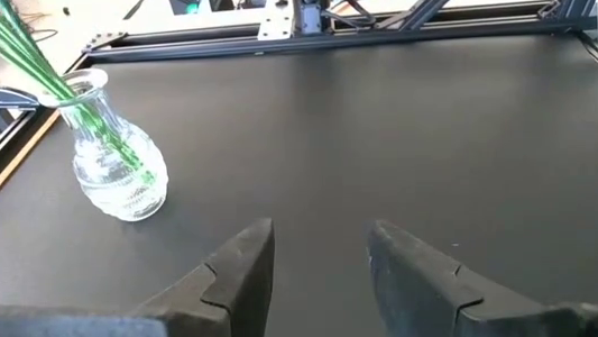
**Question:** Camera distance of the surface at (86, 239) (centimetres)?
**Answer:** 32.8 centimeters

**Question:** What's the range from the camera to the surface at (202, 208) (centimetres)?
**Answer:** 34.0 centimeters

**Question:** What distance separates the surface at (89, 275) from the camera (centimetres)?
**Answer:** 30.0 centimeters

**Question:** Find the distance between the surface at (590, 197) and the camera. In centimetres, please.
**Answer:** 30.9 centimeters

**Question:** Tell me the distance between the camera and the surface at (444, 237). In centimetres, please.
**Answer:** 29.4 centimeters

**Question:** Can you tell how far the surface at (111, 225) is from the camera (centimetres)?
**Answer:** 33.7 centimeters

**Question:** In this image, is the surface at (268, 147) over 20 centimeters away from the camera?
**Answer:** yes

